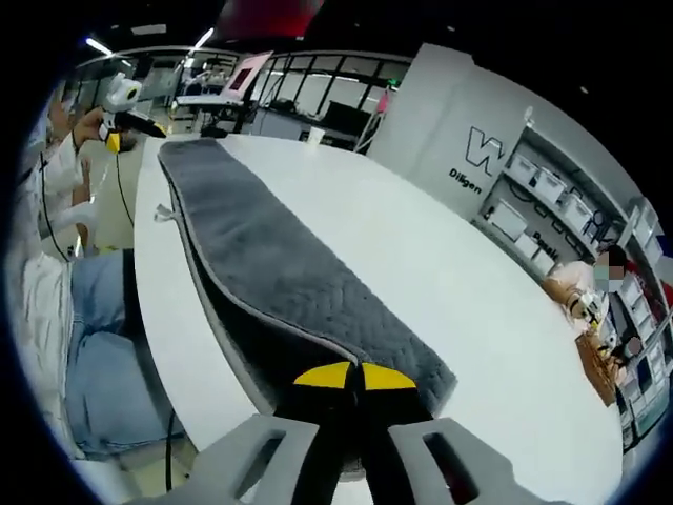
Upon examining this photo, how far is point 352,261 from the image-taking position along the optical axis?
31.8cm

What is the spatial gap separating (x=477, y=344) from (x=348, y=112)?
3833 millimetres

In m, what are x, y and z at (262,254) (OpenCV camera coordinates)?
(-0.100, -0.009, 0.247)

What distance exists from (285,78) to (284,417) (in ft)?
22.104

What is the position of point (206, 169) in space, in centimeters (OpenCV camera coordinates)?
(-28.2, -18.4, 35.0)

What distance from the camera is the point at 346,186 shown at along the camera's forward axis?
23.38 inches

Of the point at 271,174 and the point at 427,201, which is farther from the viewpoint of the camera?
the point at 427,201

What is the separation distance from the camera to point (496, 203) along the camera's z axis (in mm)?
1907

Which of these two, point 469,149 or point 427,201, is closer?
point 427,201

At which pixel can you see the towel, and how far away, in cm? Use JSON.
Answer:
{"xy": [284, 284], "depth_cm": 22.5}

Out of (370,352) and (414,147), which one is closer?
(370,352)

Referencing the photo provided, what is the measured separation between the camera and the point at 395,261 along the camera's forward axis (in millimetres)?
370

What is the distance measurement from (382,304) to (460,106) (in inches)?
118.01

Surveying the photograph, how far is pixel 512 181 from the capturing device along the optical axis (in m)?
1.950

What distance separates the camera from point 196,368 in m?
0.124

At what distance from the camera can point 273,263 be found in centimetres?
24.3

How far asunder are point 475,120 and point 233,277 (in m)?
3.018

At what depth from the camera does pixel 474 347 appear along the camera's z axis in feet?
0.888
